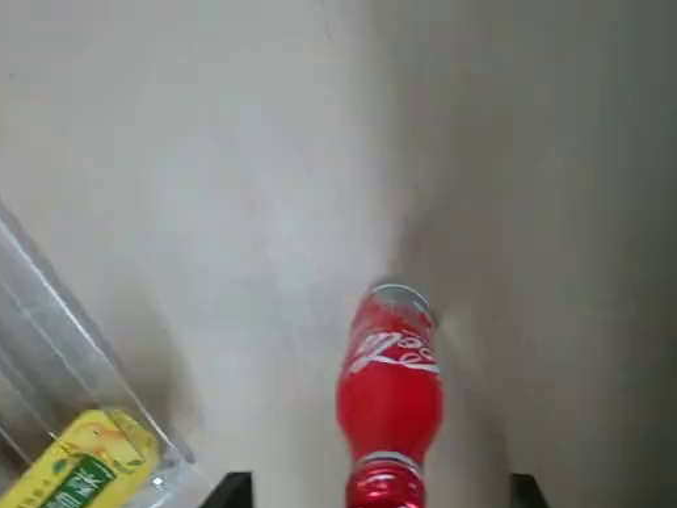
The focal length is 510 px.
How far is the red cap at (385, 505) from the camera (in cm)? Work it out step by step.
Physical span ≈ 2.7 cm
Edge pixels: (347, 505), (424, 505)
Span in pixels = 424 − 347 = 77 px
Depth = focal length × physical span / span in pixels = 510 × 2.7 / 77 = 17.9 cm
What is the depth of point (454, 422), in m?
0.372
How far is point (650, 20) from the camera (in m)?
0.277
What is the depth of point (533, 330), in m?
0.345
